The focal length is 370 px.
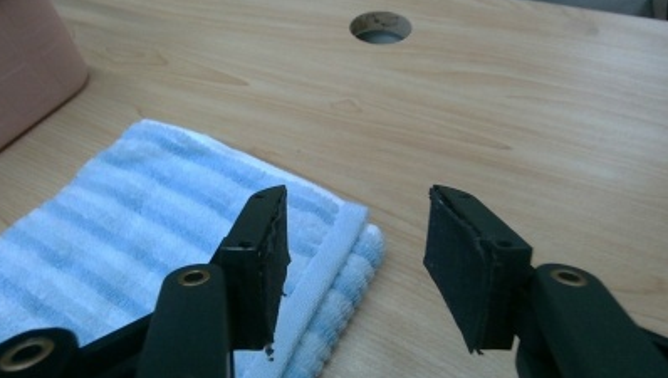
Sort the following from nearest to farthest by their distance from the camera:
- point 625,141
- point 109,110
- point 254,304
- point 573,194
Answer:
1. point 254,304
2. point 573,194
3. point 625,141
4. point 109,110

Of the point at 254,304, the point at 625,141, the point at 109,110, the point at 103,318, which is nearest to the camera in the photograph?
the point at 254,304

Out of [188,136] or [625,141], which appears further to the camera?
[625,141]

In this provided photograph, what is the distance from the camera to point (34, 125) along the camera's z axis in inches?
9.18

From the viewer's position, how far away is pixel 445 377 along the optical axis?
14.3cm

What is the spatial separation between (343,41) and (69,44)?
0.190 metres

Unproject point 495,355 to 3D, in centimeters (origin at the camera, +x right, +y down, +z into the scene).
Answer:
(6.5, 6.7, 14.7)

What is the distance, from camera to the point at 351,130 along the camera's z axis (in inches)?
8.88

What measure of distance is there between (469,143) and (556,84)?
3.44 inches

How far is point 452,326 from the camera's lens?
154 mm

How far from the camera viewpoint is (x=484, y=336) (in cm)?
7.5

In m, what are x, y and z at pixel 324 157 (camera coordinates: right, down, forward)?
(-0.005, -0.019, 0.213)

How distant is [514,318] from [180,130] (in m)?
0.177

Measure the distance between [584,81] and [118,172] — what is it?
0.968ft

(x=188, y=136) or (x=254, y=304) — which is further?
(x=188, y=136)

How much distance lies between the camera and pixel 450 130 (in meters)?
0.224

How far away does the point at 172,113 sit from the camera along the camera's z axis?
0.240 meters

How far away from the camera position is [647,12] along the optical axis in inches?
53.64

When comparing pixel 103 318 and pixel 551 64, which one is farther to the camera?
pixel 551 64

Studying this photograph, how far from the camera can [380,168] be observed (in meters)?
0.207

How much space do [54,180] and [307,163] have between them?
148mm

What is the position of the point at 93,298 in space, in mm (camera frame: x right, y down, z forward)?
(-100, 45, 149)

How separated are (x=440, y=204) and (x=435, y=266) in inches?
0.67
